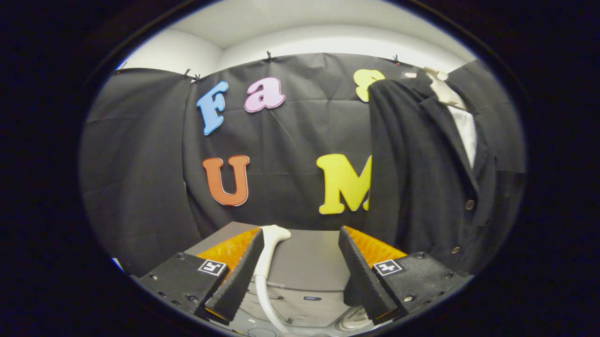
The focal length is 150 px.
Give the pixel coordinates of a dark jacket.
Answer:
(422, 173)

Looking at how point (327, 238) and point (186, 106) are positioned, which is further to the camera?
point (186, 106)

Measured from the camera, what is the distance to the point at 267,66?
2.102ft

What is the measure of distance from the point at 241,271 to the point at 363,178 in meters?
0.65

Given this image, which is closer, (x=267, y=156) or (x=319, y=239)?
(x=319, y=239)

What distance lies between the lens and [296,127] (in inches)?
26.41

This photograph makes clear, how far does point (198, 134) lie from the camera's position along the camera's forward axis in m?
0.71

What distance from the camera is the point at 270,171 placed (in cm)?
70.1

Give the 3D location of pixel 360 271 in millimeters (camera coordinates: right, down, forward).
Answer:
(37, 76, 71)

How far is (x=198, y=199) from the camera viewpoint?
70.5 centimetres

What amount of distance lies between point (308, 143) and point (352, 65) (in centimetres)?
59.3

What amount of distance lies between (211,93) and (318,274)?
1097 millimetres

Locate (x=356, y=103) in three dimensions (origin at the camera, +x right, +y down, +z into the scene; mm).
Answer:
(255, -373, 633)

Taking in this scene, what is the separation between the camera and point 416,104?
185 millimetres

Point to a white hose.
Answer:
(263,299)

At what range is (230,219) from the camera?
74.4 cm

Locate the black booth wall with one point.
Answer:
(140, 164)

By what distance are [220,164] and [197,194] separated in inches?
10.28

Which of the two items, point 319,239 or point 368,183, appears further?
point 368,183

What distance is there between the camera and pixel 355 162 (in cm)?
64.3
